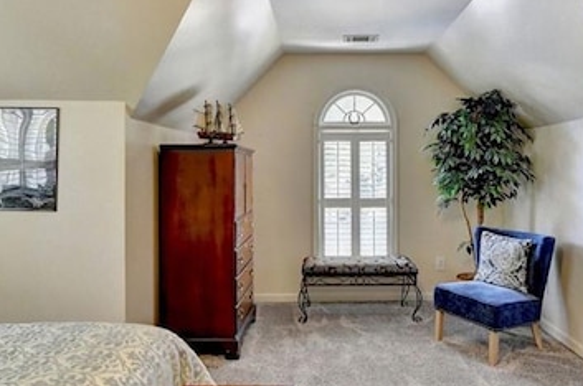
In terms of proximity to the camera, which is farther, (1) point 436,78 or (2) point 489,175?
(1) point 436,78

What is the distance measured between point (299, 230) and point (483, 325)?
2239 mm

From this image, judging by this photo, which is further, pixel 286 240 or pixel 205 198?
pixel 286 240

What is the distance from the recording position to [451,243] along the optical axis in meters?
5.18

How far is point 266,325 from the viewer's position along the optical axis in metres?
4.43

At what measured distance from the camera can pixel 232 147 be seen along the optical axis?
12.1ft

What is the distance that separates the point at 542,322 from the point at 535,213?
963 mm

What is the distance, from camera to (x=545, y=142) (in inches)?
165

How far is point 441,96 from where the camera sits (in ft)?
16.9

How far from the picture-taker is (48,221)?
3.37 metres

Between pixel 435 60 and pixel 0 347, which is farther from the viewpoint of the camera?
pixel 435 60

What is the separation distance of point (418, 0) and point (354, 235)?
8.36 feet

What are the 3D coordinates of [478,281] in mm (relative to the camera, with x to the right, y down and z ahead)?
(1573, 737, 4071)

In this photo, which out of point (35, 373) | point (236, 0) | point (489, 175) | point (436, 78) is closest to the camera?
point (35, 373)

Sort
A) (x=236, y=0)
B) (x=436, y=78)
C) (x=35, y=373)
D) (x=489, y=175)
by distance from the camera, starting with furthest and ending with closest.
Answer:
(x=436, y=78) → (x=489, y=175) → (x=236, y=0) → (x=35, y=373)

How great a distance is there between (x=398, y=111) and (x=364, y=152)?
582 mm

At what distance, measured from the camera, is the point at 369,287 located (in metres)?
5.10

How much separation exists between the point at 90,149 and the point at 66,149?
156 mm

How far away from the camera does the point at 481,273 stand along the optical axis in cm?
411

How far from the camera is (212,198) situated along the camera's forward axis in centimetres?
370

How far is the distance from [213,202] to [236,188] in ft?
0.71

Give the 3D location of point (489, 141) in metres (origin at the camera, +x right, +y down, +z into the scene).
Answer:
(1.79, -0.47, 4.32)

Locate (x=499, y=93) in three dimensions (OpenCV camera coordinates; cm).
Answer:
(191, -92, 436)
